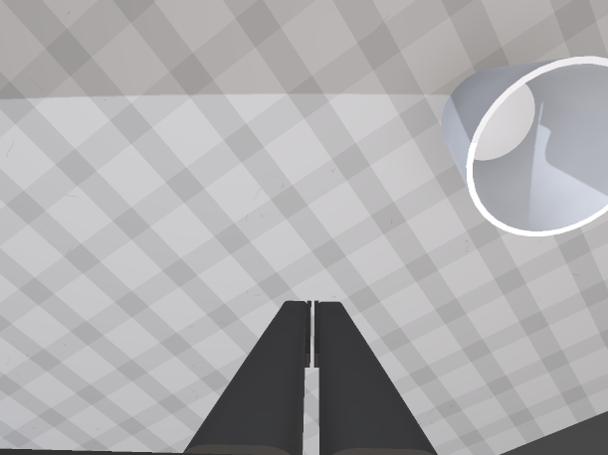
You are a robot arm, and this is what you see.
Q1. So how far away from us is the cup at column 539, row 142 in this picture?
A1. 26 centimetres

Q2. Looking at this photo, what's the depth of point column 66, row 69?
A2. 26 centimetres

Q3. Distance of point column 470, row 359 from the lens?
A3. 37 centimetres

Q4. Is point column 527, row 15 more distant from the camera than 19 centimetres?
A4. Yes

